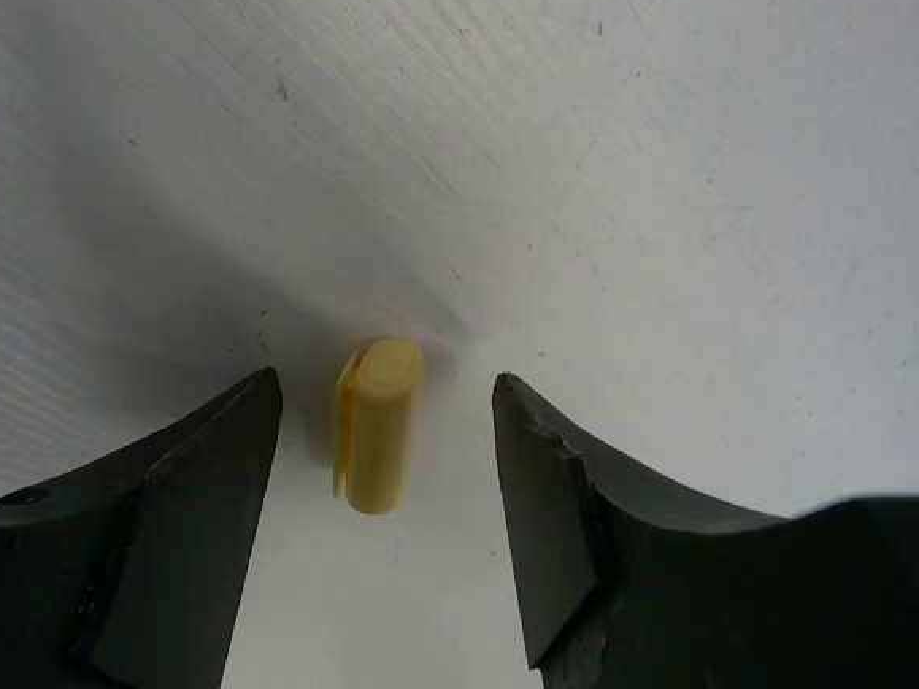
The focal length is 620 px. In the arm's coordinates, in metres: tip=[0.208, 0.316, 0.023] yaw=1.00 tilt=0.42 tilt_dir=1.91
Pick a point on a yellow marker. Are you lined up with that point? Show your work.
Yellow marker: pixel (376, 386)
Where the gripper would land: (385, 386)
Error right in the image ≈ -0.004 m
Error up in the image ≈ 0.008 m
Image right, in the arm's axes = (cos(yaw), sin(yaw)) = (cos(1.00), sin(1.00)) = (0.540, 0.841)
Image up, in the arm's axes = (-sin(yaw), cos(yaw)) = (-0.841, 0.540)
Move = error right × image right + error up × image up = -0.004 × (0.540, 0.841) + 0.008 × (-0.841, 0.540) = (-0.009, 0.001) m
Target = tip + move = (0.208, 0.316) + (-0.009, 0.001) = (0.199, 0.317) m
Distance to move = √((-0.009)² + 0.001²) = 0.009 m
Lined up (within 0.02 m)? 0.009 < 0.02, so yes
